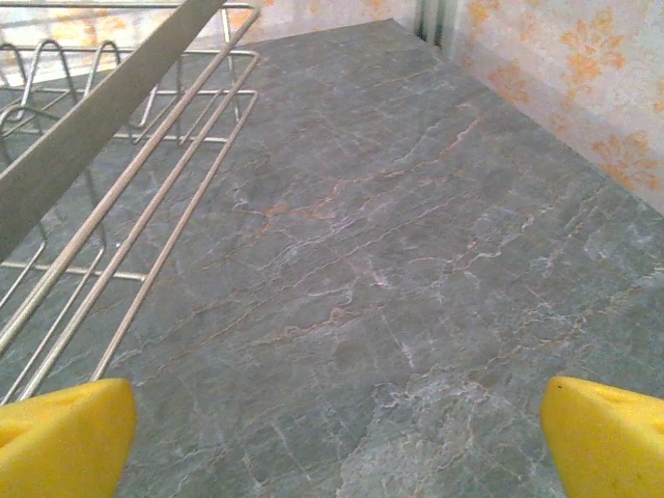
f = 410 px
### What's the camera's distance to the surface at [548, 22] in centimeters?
~33.8cm

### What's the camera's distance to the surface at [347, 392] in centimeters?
~16.6cm

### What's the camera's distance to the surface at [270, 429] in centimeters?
~15.7cm

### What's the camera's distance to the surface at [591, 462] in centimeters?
~7.7cm

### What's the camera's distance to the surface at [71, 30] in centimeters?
~36.0cm

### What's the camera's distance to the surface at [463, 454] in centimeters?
~14.8cm

